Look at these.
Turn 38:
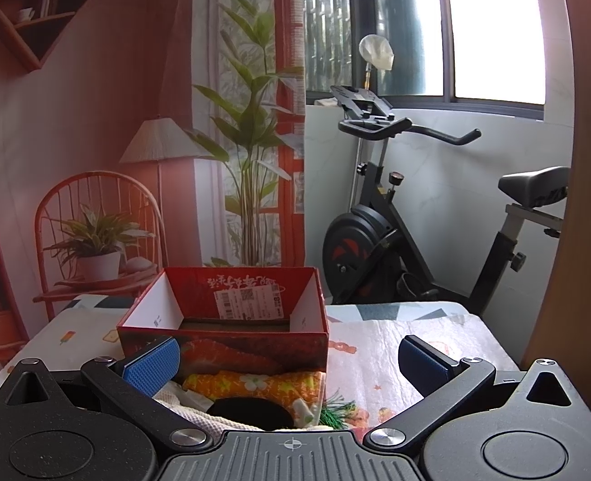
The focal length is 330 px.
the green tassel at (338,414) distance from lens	44.9 cm
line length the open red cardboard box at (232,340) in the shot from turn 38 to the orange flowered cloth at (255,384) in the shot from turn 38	6.6 cm
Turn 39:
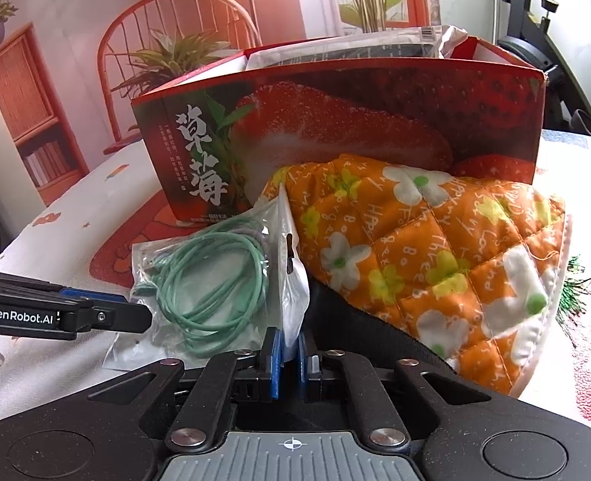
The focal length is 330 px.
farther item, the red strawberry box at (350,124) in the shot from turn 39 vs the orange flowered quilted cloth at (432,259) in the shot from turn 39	The red strawberry box
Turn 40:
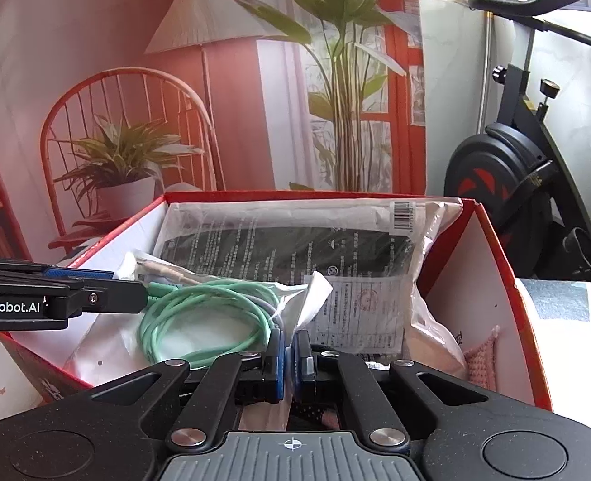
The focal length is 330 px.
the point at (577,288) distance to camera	32.4 cm
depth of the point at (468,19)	93.7 cm
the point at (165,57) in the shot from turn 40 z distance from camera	58.0 cm
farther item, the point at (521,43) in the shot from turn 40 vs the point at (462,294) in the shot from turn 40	The point at (521,43) in the shot from turn 40
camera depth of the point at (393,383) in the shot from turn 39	8.2 cm
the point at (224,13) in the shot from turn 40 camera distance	56.1 cm
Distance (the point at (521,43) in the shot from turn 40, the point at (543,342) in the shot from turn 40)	78.0 cm
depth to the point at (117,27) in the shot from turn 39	61.6 cm
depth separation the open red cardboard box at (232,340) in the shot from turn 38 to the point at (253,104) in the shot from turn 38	58.0 cm
